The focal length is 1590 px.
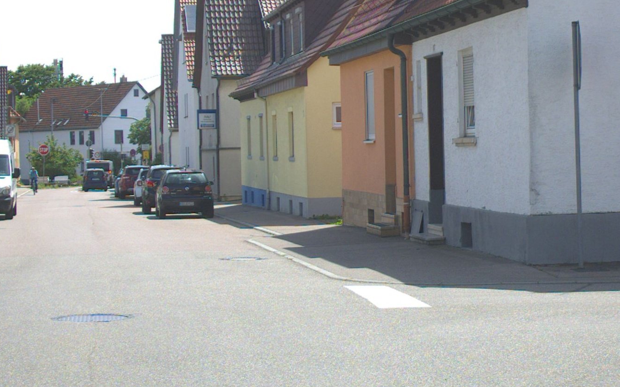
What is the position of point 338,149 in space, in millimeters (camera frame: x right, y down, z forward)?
(755, -1143, 41393)

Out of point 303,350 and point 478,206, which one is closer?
point 303,350

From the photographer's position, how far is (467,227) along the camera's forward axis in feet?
83.8

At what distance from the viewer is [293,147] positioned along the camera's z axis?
156ft

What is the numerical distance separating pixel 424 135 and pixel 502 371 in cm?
1699

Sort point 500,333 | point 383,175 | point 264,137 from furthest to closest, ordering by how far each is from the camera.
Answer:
point 264,137 > point 383,175 > point 500,333

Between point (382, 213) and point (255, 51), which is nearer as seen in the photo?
point (382, 213)

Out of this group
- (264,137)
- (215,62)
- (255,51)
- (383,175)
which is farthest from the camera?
(215,62)

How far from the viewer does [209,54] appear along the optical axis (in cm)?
7897

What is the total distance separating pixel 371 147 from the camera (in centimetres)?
3404

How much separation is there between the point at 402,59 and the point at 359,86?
4.82 metres

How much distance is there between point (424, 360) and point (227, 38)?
5366 cm

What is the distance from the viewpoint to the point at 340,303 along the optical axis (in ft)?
55.7

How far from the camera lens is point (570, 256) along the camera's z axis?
21302mm

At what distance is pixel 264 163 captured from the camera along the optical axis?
54320 mm

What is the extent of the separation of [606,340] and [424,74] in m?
15.5

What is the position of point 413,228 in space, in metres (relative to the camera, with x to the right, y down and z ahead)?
(1.93, 0.65, 29.56)

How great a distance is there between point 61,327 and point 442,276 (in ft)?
23.5

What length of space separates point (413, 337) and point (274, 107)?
124 feet

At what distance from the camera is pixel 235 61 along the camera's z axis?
64262 millimetres

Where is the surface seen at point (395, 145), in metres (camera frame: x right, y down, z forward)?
(1.68, -0.94, 31.27)

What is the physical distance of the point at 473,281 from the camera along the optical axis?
19717 millimetres

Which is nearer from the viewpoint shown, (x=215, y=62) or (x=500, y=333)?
(x=500, y=333)
